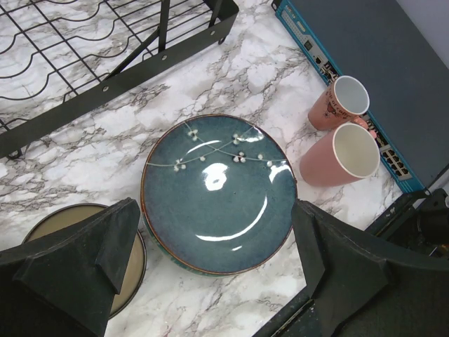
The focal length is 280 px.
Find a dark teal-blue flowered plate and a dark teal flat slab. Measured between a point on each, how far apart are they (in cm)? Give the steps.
Dark teal-blue flowered plate: pixel (217, 193), depth ~ 37.5 cm
Dark teal flat slab: pixel (393, 64), depth ~ 56.1 cm
Gap in the image plane ~ 43.6 cm
Depth gap = 56.1 - 37.5 = 18.6 cm
Straight-line distance = sqrt(gap in the image plane**2 + depth gap**2) = sqrt(43.6**2 + 18.6**2) = 47.4 cm
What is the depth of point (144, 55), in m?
0.44
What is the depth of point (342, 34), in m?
0.54
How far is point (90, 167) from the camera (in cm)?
37.0
